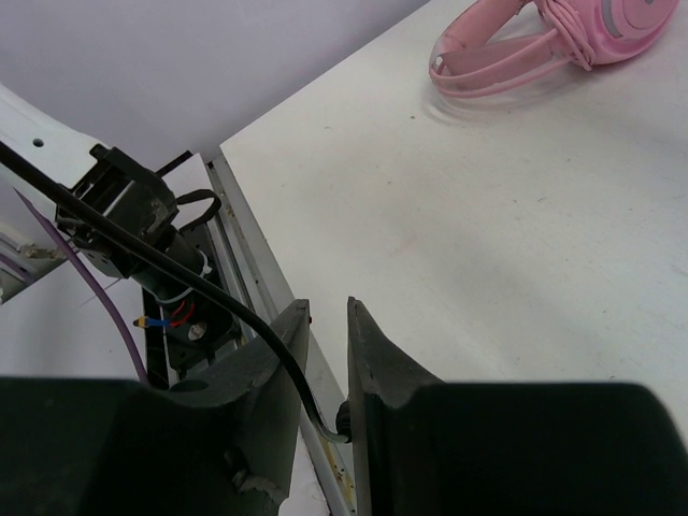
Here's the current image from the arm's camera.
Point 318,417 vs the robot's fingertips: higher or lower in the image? In the image, point 318,417 appears lower than the robot's fingertips.
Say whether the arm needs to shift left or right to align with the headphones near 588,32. Looks like right.
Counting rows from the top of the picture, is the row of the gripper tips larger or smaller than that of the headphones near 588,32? The row number is larger for the gripper tips.
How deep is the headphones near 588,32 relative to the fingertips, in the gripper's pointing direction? 28.1 centimeters forward.
